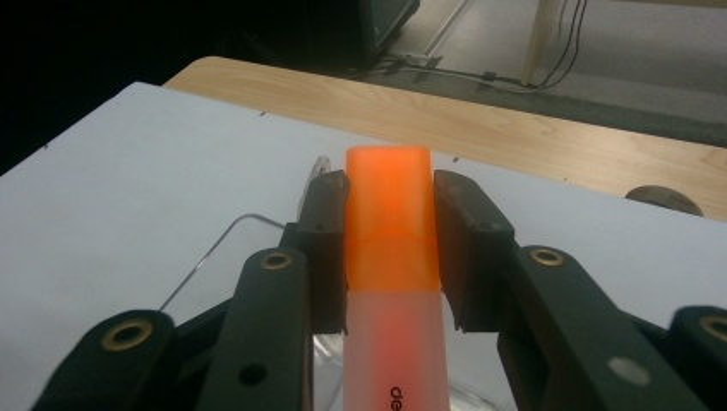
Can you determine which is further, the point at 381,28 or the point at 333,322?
the point at 381,28

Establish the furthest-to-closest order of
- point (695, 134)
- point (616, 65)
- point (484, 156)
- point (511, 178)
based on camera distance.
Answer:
point (616, 65), point (695, 134), point (484, 156), point (511, 178)

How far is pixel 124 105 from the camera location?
42.3 centimetres

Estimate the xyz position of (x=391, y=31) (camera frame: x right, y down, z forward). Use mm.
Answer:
(133, -804, 1718)

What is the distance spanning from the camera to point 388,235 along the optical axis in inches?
3.73

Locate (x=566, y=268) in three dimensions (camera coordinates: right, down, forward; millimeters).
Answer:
(38, 12, 69)

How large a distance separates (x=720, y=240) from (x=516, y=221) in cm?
12.0

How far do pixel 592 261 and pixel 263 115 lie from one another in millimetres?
311

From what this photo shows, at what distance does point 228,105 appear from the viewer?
1.296 feet

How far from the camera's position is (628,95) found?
135.5 centimetres

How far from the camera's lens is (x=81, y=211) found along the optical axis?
1.050 feet

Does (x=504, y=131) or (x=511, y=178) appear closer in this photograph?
(x=511, y=178)

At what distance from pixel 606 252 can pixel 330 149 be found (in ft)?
0.730

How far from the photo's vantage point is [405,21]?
1825mm

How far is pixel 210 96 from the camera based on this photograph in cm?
44.8

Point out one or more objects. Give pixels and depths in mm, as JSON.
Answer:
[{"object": "orange highlighter", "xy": [390, 257], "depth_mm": 93}, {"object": "organiser", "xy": [213, 257], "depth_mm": 272}]

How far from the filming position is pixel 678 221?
0.243m

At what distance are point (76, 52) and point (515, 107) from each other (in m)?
1.341
